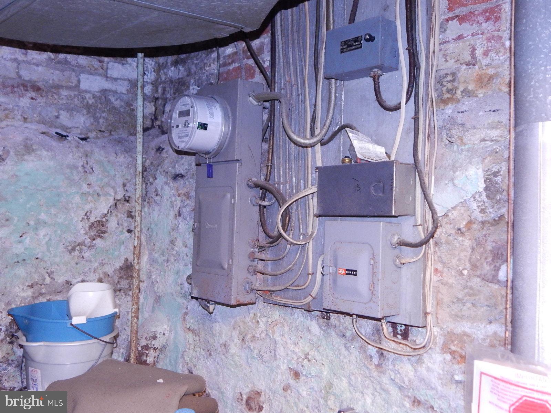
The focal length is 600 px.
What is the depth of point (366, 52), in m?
1.494
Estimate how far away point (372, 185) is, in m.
1.484
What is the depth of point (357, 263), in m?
1.462
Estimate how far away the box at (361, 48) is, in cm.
153.0
